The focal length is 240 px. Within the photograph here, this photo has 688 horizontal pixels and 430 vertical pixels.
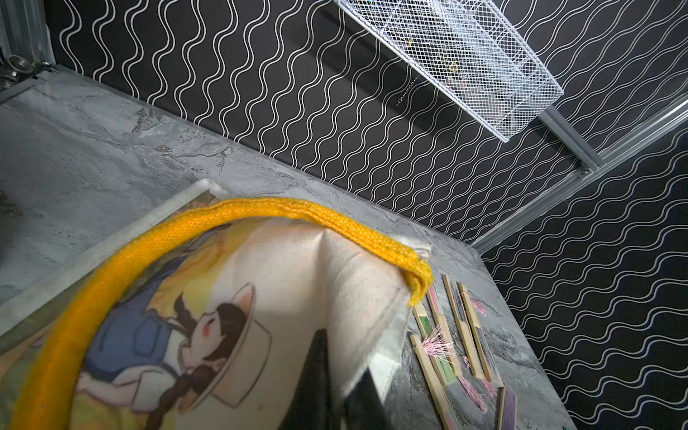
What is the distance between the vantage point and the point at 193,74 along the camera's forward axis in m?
0.434

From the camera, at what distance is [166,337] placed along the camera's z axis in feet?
0.372

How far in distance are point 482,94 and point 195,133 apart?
496 mm

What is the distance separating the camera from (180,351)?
11.1 centimetres

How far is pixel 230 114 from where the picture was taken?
0.484 m

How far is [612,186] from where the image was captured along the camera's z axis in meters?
0.597

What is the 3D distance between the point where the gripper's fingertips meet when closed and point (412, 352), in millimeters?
392

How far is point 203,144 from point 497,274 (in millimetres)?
885

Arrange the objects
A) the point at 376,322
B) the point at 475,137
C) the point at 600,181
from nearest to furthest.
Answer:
the point at 376,322 < the point at 475,137 < the point at 600,181

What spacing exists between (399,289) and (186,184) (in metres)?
0.388

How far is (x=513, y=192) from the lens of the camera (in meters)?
0.695

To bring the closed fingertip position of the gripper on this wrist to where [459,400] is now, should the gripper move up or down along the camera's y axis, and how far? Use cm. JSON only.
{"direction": "down", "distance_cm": 26.2}

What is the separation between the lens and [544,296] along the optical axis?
651 millimetres

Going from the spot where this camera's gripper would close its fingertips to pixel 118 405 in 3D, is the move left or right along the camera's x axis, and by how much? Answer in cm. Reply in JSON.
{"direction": "left", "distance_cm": 9.5}

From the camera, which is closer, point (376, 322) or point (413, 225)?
point (376, 322)

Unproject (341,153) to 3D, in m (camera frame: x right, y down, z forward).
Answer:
(0.006, -0.112, 0.567)

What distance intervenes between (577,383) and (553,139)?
0.533 m

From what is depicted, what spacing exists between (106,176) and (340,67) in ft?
1.296

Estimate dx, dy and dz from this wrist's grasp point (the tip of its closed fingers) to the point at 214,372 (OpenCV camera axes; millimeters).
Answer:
(-55, 19, 10)

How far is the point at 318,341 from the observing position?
0.083m

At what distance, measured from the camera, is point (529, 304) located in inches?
26.53

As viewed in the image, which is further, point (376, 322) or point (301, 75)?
point (301, 75)

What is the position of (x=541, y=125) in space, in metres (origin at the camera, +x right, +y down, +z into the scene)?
(0.476, -0.173, 0.563)

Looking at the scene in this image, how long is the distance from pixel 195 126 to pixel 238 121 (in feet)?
0.262

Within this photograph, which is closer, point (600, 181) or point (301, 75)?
point (301, 75)

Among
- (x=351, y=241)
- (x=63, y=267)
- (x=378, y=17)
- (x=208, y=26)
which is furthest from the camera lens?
(x=208, y=26)

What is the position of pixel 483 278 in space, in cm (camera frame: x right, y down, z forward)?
(44.1, 21.1, 73.2)
